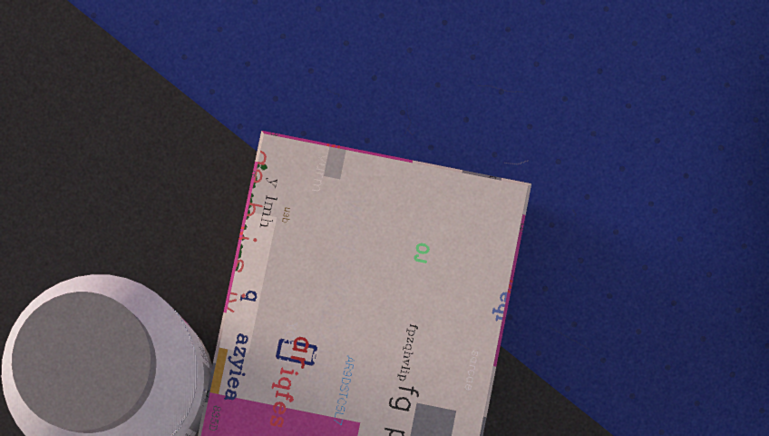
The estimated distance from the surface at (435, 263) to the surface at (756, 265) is 88 mm.
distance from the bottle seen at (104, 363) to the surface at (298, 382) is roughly 79 mm
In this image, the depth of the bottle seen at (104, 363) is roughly 506 mm.
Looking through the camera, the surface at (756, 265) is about 607 mm away.
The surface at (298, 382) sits 574 mm from the camera.
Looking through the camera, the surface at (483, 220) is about 579 mm away.
